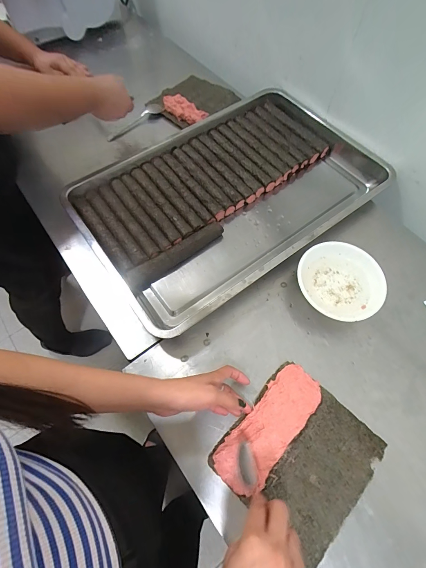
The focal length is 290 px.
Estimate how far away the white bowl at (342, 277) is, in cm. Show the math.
Edges: (297, 281), (386, 282)
Physical size ~ 15.7 cm
Size in the image = sqrt((386 - 297)**2 + (282 - 281)**2) = 89 px
Depth = focal length * physical size / size in the image = 290 * 15.7 / 89 = 51.2 cm
